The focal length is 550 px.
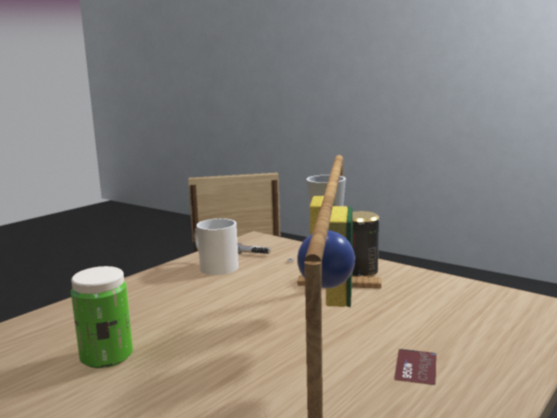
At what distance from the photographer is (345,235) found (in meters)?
0.673

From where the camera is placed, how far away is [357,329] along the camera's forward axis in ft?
2.917

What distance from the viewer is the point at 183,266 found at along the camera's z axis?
1.197m

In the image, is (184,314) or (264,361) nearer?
(264,361)

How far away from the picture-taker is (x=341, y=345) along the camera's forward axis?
84.1 cm

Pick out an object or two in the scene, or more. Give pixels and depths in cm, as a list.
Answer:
- bolt (252, 249): 124.5 cm
- card (415, 367): 77.5 cm
- can (365, 243): 108.0 cm
- ball (332, 259): 60.7 cm

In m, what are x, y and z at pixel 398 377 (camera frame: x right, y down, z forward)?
(0.163, 0.228, 0.752)

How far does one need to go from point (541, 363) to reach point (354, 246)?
405mm

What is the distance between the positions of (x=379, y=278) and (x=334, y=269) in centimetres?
48.0

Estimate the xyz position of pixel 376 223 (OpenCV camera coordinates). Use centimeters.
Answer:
(19.3, 2.8, 108.2)

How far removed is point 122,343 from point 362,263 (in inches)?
19.48

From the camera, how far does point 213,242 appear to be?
3.678 feet

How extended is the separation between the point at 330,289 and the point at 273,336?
22.1 cm

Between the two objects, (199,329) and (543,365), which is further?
(199,329)

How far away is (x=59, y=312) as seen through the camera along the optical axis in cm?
98.3

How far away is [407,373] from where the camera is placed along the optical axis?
0.759 m

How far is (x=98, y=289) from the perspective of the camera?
0.763 meters

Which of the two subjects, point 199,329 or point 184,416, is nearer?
point 184,416
